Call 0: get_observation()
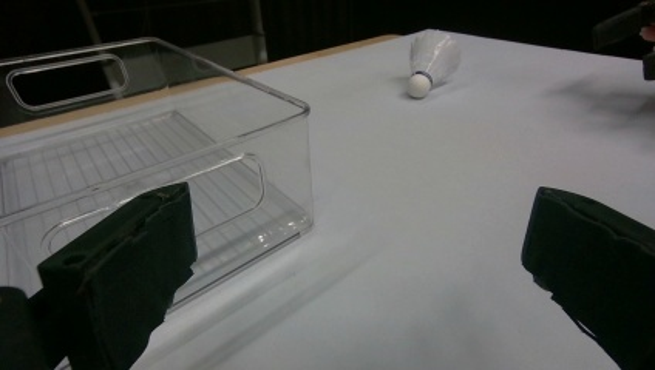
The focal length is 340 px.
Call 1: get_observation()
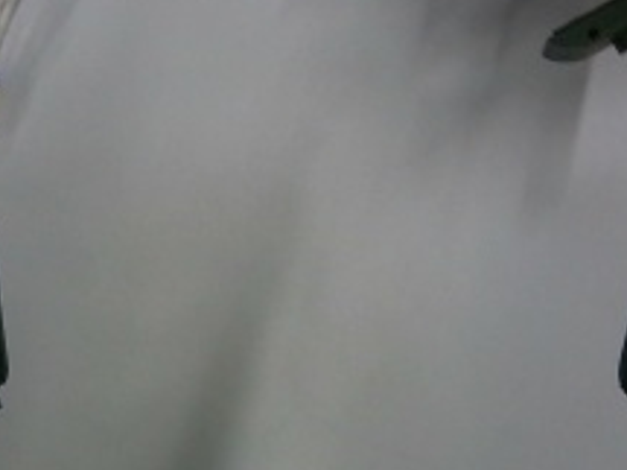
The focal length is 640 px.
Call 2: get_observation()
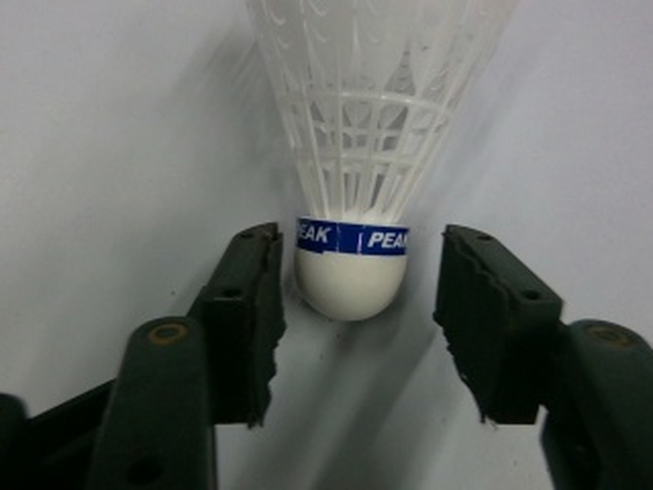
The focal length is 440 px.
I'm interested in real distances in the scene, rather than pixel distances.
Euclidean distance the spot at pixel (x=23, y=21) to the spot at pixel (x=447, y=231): 13.0 cm
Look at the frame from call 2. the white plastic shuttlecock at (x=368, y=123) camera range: 8.4 cm
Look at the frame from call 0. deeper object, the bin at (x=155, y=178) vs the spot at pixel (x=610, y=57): The spot at pixel (x=610, y=57)
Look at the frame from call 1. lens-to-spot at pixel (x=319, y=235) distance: 23.7 cm
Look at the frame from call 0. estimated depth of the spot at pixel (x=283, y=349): 14.8 cm
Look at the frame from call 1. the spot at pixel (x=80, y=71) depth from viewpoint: 23.5 cm
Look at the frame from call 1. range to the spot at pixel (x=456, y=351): 23.6 cm
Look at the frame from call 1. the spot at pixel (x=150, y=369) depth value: 21.4 cm
